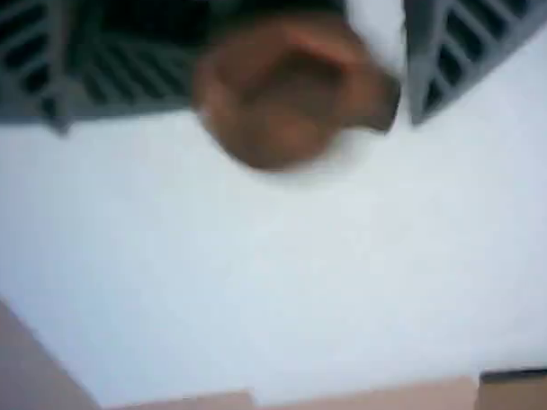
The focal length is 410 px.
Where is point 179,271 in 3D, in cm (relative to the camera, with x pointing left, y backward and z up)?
(4.9, -21.1, -3.5)

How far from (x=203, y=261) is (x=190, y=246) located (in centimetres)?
1.0

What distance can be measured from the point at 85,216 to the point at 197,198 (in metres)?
0.057

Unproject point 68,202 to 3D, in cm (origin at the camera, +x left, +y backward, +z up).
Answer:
(10.1, -20.0, 0.1)

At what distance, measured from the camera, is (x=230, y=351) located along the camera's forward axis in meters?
0.219

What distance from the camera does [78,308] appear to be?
202 mm

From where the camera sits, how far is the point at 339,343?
23.6cm

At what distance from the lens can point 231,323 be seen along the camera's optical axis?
220 millimetres

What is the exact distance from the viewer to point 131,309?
20.8 cm

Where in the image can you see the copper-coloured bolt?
[291,98]

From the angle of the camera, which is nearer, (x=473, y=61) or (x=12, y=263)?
(x=473, y=61)

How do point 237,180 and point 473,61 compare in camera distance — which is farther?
point 237,180

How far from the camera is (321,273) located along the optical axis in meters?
0.217

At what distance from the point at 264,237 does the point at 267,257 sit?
1.1 cm

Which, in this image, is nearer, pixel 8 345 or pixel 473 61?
pixel 473 61

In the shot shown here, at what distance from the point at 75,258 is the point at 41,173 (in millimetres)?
45

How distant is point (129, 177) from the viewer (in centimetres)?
19.9

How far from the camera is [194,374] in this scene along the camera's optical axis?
0.685 feet
